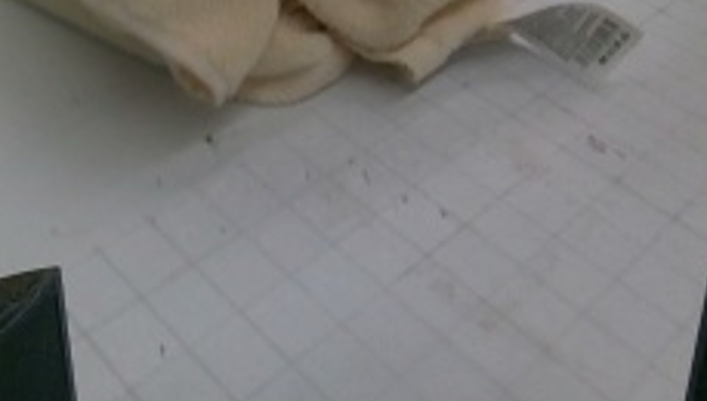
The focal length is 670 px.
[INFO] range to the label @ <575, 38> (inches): 12
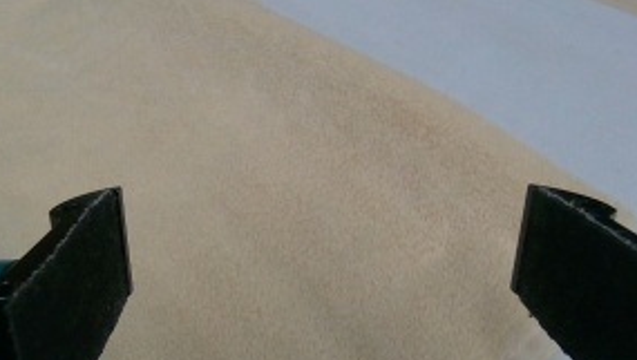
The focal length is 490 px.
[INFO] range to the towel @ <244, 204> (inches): 7
